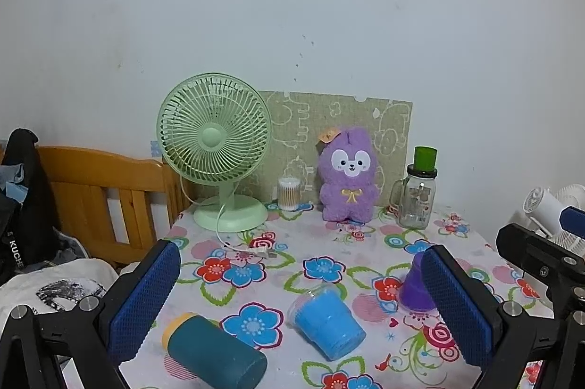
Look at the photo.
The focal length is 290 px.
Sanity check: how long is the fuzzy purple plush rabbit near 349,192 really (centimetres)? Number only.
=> 21.9
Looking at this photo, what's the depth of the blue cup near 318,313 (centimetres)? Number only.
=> 30.3
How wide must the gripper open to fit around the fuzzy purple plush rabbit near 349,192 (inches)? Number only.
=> 5.0
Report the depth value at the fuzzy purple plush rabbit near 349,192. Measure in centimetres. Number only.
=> 64.4
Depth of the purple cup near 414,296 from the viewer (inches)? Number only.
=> 14.2
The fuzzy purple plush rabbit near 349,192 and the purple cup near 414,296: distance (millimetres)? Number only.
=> 313
